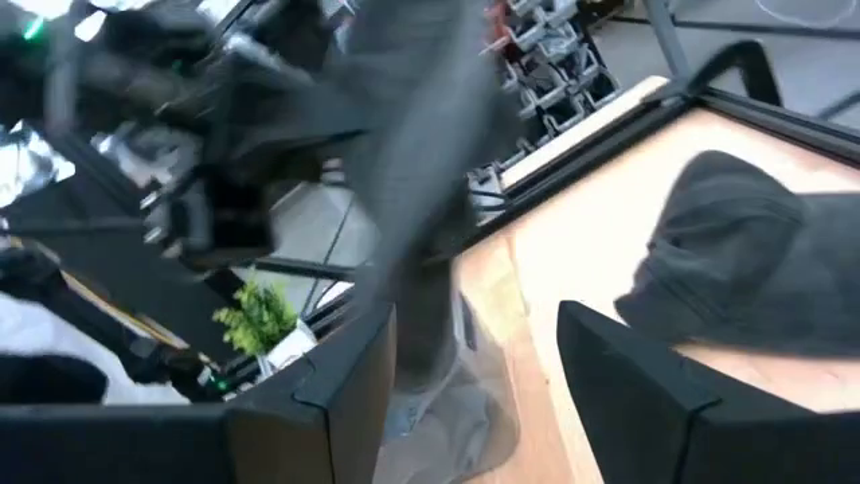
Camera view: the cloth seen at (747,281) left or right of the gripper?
right
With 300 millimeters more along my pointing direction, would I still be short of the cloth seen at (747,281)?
no
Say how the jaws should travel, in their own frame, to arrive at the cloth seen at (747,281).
202 millimeters to the right, 69 millimeters down, 166 millimeters forward
